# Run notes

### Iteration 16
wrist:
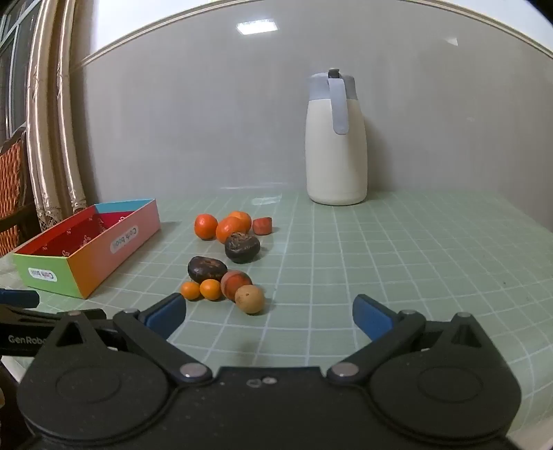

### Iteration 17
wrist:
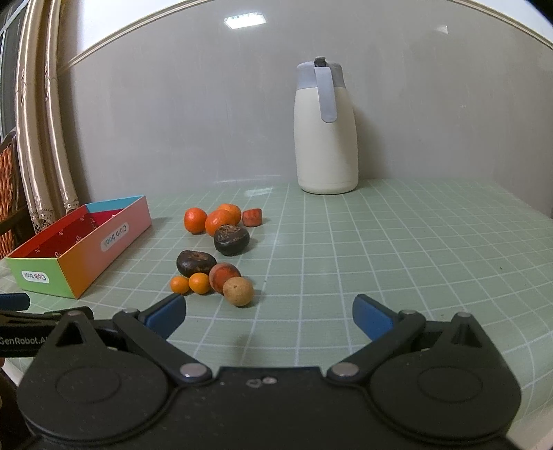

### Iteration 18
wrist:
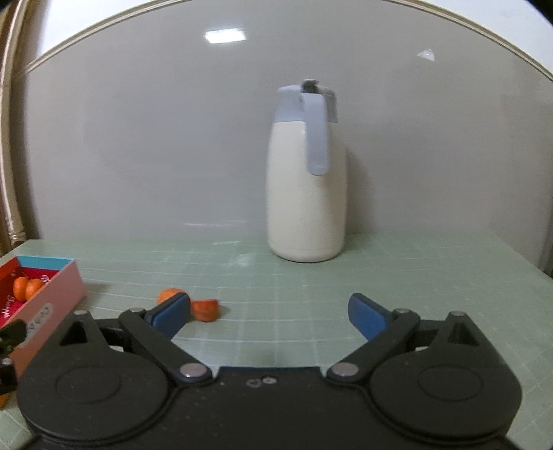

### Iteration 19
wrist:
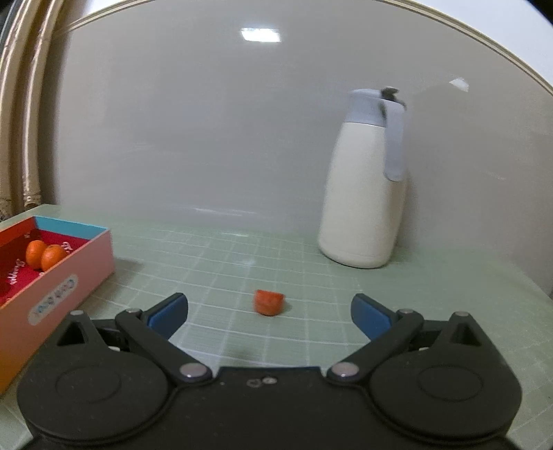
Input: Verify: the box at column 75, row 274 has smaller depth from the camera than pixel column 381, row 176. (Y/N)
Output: Y
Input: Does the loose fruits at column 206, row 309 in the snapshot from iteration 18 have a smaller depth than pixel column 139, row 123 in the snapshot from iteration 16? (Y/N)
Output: Y
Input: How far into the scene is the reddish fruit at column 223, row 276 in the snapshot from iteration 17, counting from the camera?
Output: Roughly 22.8cm
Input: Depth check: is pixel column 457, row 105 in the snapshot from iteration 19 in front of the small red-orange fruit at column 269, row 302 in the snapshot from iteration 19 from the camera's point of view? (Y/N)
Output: N
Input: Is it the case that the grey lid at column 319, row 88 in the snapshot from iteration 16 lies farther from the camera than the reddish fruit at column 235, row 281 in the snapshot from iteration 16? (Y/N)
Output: Y
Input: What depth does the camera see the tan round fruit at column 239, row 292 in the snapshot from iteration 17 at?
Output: Roughly 21.1cm
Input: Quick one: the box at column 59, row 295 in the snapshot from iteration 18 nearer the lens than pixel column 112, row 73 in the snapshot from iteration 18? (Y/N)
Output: Y
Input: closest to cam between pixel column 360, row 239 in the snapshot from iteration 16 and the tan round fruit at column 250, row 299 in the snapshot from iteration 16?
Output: The tan round fruit at column 250, row 299 in the snapshot from iteration 16
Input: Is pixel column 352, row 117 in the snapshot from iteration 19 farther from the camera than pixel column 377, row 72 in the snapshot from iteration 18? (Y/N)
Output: N
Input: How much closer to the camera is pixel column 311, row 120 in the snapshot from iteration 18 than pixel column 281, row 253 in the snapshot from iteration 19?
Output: 11.2cm
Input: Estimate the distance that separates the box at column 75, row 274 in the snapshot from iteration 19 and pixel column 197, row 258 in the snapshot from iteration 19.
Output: Roughly 17.6cm
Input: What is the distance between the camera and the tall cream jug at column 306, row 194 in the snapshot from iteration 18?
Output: Roughly 34.9cm
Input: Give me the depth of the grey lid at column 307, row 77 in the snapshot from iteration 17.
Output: Roughly 41.2cm
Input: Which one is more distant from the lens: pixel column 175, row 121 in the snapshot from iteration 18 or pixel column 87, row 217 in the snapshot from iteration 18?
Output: Pixel column 87, row 217 in the snapshot from iteration 18
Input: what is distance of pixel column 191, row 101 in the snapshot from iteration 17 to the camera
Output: Roughly 57.6cm
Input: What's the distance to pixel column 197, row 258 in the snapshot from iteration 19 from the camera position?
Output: Roughly 35.0cm
